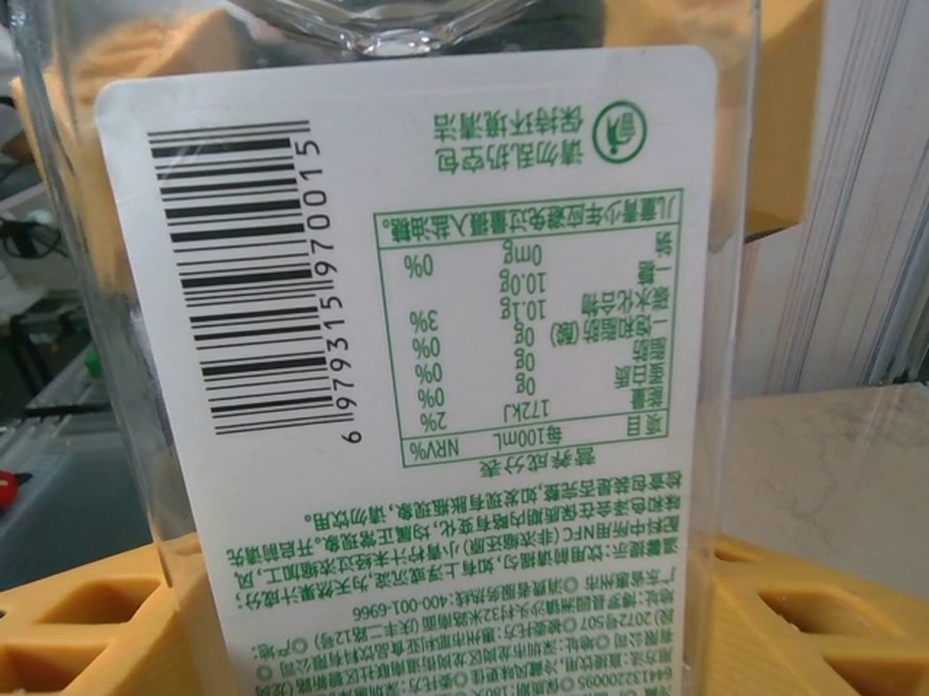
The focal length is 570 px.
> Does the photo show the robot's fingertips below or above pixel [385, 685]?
Above.
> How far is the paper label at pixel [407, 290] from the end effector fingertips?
57 mm.
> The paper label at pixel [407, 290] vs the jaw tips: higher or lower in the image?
Higher.
